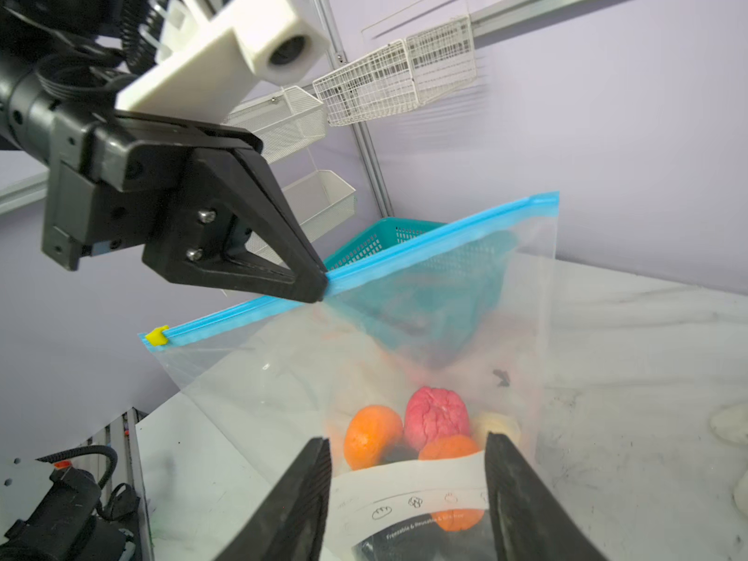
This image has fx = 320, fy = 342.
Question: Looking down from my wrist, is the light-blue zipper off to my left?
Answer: no

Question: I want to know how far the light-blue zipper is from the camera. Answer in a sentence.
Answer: The camera is 6.1 inches from the light-blue zipper.

